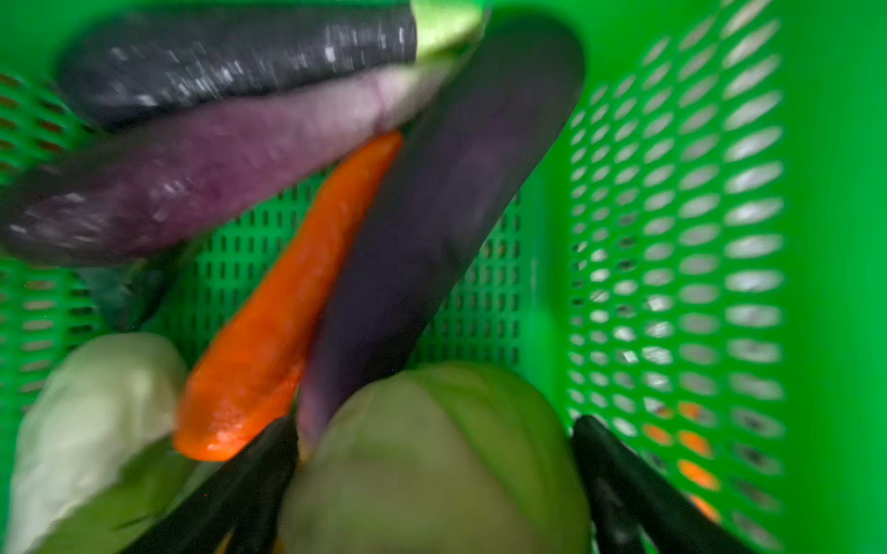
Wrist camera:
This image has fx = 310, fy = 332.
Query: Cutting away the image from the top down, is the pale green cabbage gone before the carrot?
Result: no
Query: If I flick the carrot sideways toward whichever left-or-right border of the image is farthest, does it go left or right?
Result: right
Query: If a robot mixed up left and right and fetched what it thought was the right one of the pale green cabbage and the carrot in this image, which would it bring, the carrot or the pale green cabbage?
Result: the carrot
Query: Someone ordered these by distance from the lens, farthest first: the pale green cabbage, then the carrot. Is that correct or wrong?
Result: wrong
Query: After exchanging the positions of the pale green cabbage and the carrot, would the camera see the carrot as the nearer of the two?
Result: yes
